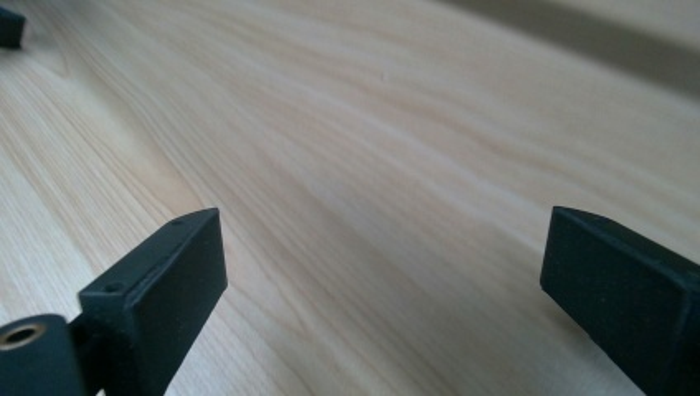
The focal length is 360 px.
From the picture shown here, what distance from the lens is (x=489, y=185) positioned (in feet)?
0.526

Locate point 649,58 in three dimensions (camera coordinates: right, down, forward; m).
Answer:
(0.171, -0.079, 0.203)

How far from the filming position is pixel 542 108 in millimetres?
185

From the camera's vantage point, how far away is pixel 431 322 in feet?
0.428

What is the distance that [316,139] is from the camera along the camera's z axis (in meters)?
0.184

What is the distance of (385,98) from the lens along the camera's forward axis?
197mm

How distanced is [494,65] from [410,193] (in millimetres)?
104

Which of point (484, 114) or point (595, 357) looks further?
point (484, 114)

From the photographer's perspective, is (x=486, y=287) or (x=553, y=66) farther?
(x=553, y=66)

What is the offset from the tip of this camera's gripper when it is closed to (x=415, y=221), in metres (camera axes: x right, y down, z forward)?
(0.019, 0.004, 0.041)

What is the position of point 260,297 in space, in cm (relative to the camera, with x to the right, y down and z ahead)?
(-3.5, 3.9, 14.1)

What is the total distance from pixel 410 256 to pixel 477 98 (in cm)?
10.1

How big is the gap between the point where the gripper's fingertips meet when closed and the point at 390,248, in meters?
0.039

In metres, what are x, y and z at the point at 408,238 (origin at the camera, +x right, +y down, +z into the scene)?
(0.025, 0.017, 0.149)

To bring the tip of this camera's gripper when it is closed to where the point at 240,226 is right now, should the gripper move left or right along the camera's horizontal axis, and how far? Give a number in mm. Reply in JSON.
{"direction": "left", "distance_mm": 57}

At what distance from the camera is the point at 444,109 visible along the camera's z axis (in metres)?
0.189

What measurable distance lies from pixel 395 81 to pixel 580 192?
109 mm

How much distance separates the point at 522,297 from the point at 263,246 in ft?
0.342

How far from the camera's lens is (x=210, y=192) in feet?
0.559

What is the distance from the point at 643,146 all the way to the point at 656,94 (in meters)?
0.041

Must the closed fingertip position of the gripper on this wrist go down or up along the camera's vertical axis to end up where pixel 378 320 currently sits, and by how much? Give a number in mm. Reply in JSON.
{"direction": "down", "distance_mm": 39}

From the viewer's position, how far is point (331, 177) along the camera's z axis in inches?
6.67

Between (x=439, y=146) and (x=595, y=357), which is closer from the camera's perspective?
(x=595, y=357)

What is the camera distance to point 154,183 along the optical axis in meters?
0.174

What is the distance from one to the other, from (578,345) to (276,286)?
0.111m
